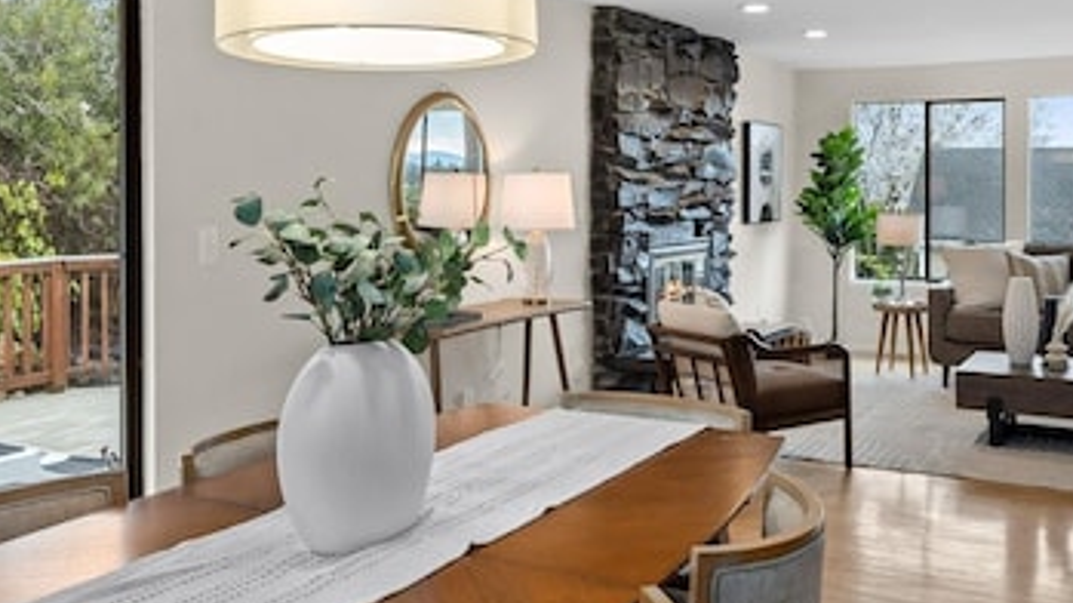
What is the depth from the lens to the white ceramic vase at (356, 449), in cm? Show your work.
Opposite edges: (346, 343), (346, 554)
True span across the view: about 33.7 cm
Span in the image = 554 - 343 = 211 px
Focal length: about 1060 px
Distance = focal length * true span / span in the image = 1060 * 33.7 / 211 = 169.3 cm
